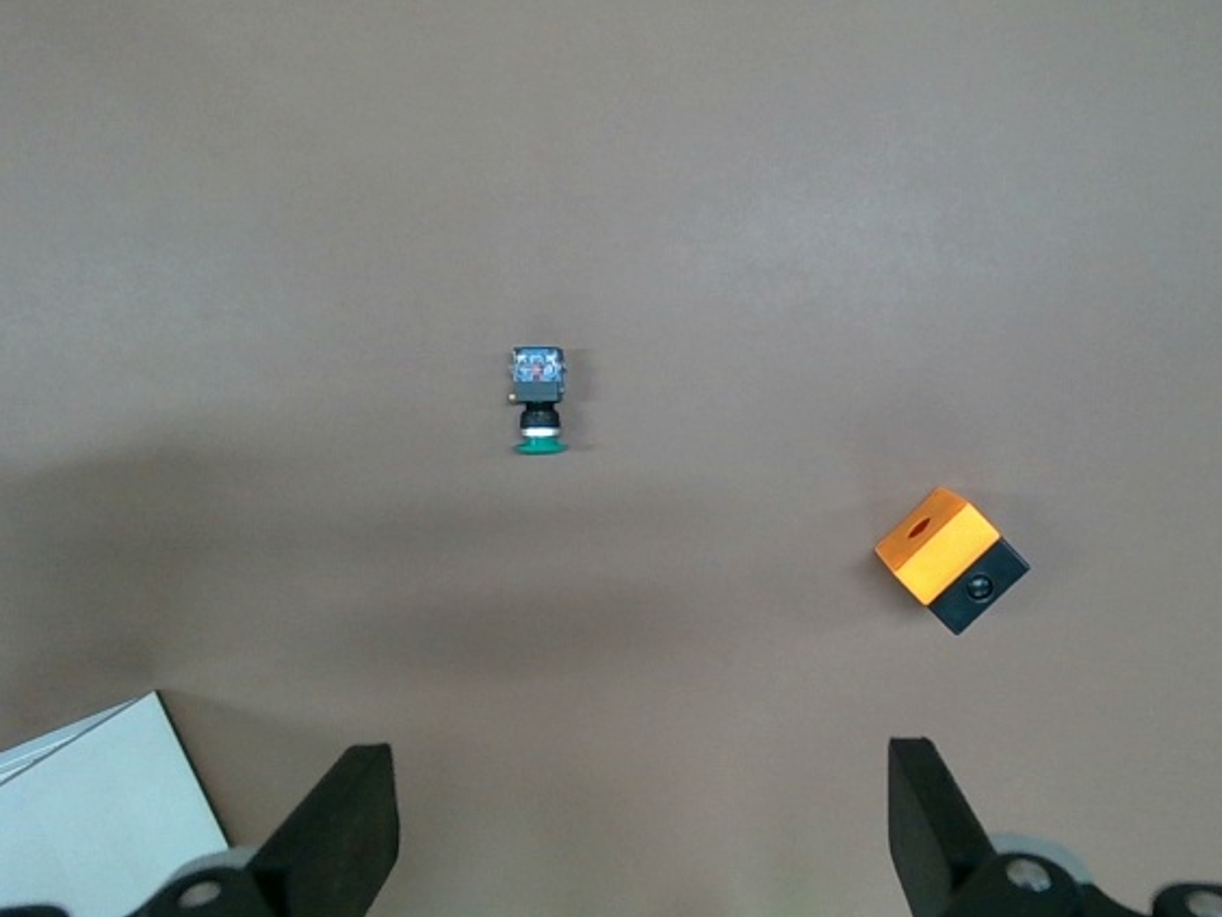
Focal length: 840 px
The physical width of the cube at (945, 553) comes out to 85 millimetres.
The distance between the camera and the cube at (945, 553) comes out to 575 millimetres.
